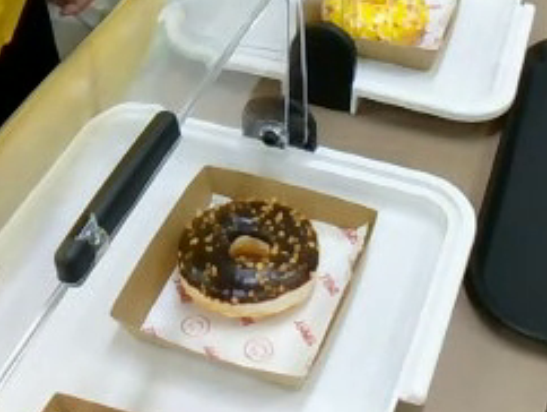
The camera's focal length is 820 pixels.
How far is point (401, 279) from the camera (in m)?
0.539
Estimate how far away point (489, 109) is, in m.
0.628
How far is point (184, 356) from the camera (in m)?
0.504
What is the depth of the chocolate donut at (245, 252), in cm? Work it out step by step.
Actual size ≈ 8.9 cm
Edges: (179, 259), (317, 259)
Apparent size = 317 - 179 = 138 px
Depth = focal length · actual size / apparent size = 820 · 8.9 / 138 = 52.9 cm
